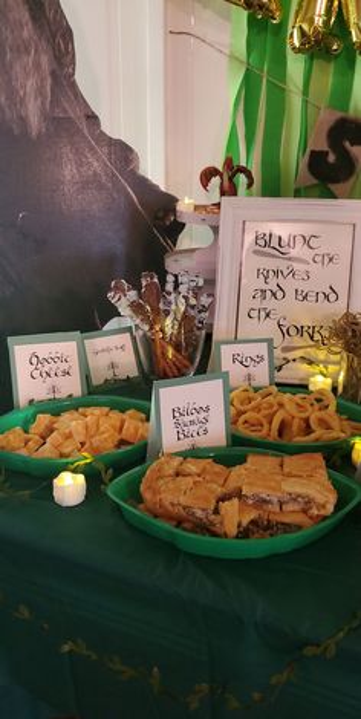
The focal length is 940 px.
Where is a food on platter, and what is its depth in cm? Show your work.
Position in the image: (239, 494)
Opposite edges: (141, 494), (335, 494)
Span in the image = 335 - 141 = 194 px
Physical span: about 20.8 cm
Distance from the camera = focal length * physical span / span in the image = 940 * 20.8 / 194 = 100.8 cm
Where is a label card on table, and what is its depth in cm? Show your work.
Position in the image: (190, 413)
Opposite edges: (149, 442), (228, 386)
Span in the image = sqrt((228 - 149)^2 + (442 - 386)^2) = 97 px
Physical span: about 11.7 cm
Distance from the camera = focal length * physical span / span in the image = 940 * 11.7 / 97 = 113.4 cm
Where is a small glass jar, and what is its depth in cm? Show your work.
Position in the image: (169, 355)
Opposite edges: (138, 352), (201, 355)
Span in the image = sqrt((201 - 138)^2 + (355 - 352)^2) = 63 px
Physical span: about 9.6 cm
Distance from the camera = focal length * physical span / span in the image = 940 * 9.6 / 63 = 143.2 cm
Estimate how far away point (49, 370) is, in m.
1.326
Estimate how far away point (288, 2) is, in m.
1.534
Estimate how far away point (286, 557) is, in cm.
98.9
